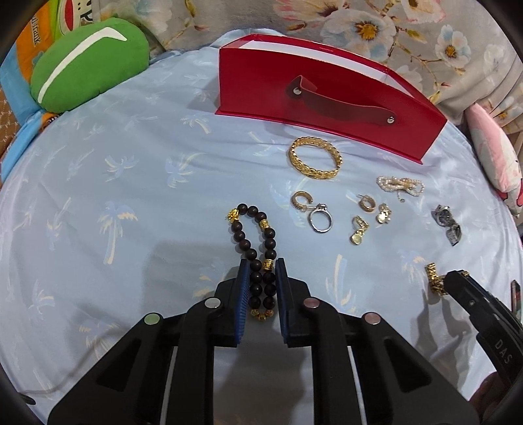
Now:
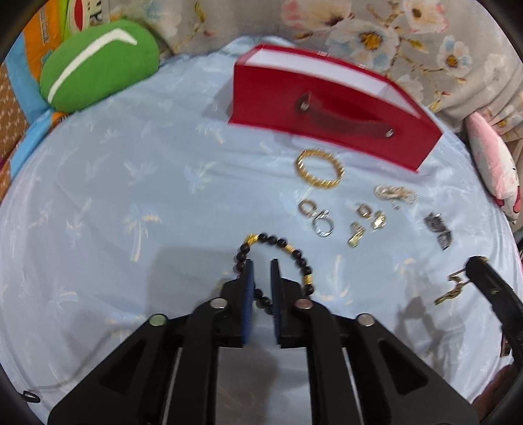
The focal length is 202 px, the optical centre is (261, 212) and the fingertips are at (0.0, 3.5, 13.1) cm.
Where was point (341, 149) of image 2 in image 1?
[339, 138]
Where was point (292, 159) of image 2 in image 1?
[284, 148]
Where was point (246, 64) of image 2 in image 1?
[231, 48]
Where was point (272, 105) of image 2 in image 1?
[262, 92]
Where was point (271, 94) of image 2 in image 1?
[260, 80]
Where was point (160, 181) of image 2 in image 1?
[139, 176]
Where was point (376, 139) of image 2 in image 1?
[376, 126]
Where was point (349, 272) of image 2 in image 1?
[352, 274]
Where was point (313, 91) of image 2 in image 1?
[305, 75]
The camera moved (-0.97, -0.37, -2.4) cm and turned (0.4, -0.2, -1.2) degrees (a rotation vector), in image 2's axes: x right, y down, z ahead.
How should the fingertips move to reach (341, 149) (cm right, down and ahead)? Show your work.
Match in image 1: (339, 138)
Lens distortion: too large to triangulate
Depth by eye ≈ 26.3 cm
Right of the camera ≈ 11.5 cm
Down from the camera ≈ -9.0 cm
From the fingertips = (right, down, depth) - fingertips = (11.5, -9.0, 26.3) - (0.0, 3.5, 13.1) = (11.5, -12.5, 13.2) cm
Between the fingers? no
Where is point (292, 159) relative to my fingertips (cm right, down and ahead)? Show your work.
Match in image 1: (284, 148)
Lens distortion: small
With the camera's turn undone = (284, 148) rotated by (-0.4, 0.2, 1.2) degrees = (286, 150)
Disparity in y = 150 - 159 = -9 px, too small to triangulate
Depth by eye ≈ 23.3 cm
Right of the camera ≈ 3.6 cm
Down from the camera ≈ -6.3 cm
From the fingertips = (right, down, depth) - fingertips = (3.6, -6.3, 23.3) - (0.0, 3.5, 13.1) = (3.6, -9.8, 10.2) cm
Between the fingers? no
